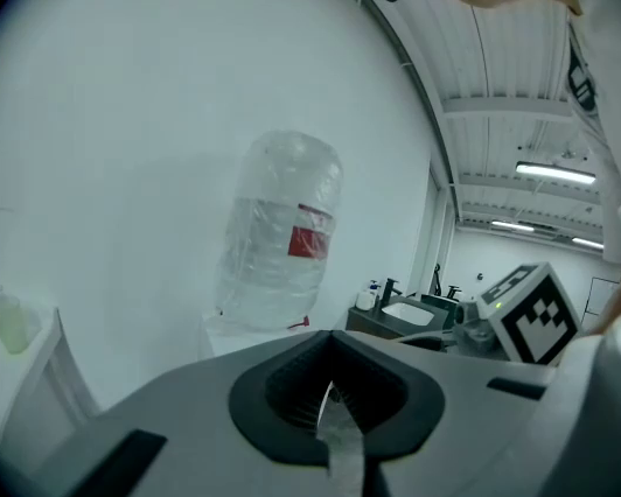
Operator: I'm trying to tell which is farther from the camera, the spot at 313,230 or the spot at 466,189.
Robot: The spot at 466,189
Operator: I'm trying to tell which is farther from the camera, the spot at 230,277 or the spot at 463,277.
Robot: The spot at 463,277
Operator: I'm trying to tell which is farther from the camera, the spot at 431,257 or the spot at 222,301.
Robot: The spot at 431,257
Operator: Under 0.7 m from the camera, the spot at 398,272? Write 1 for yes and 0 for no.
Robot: 0
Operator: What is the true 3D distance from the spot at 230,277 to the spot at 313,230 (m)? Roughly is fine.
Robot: 0.2 m
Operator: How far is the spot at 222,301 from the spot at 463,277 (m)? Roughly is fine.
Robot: 5.5 m
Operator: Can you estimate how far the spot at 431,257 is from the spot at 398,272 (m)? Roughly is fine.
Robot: 2.1 m
